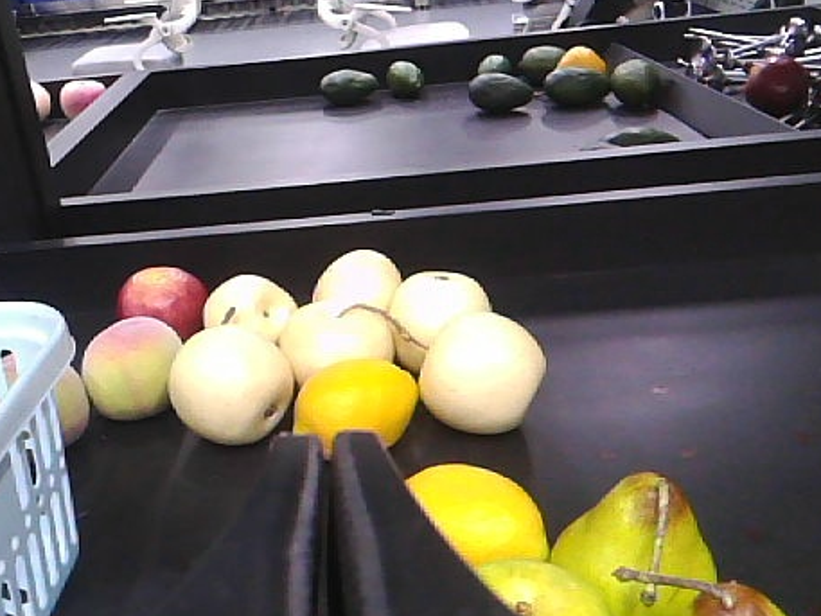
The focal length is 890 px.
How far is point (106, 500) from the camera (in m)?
0.588
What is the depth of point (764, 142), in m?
0.879
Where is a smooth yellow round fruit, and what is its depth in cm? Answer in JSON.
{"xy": [353, 394], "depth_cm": 57.5}
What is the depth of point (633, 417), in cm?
60.9
